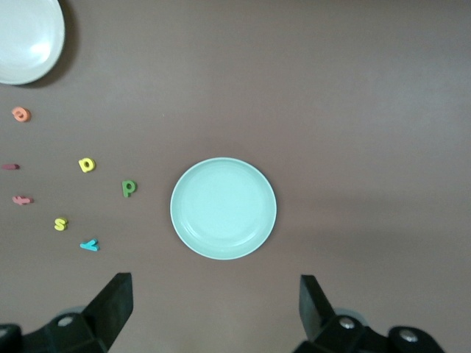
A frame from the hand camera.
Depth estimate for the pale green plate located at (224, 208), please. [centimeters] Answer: 55.2
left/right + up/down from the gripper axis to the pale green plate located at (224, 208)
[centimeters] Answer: 1.1 left, 4.5 down
